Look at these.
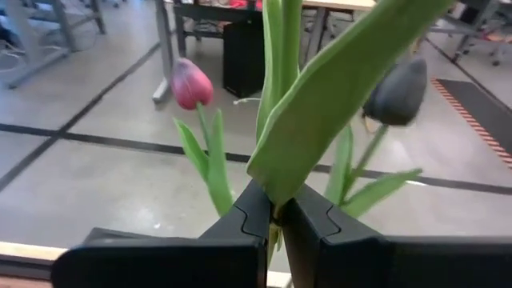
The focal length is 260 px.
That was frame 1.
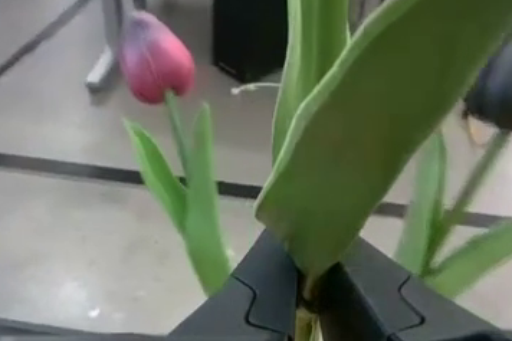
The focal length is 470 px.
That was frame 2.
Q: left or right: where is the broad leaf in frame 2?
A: right
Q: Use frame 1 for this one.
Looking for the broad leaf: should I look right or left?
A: right
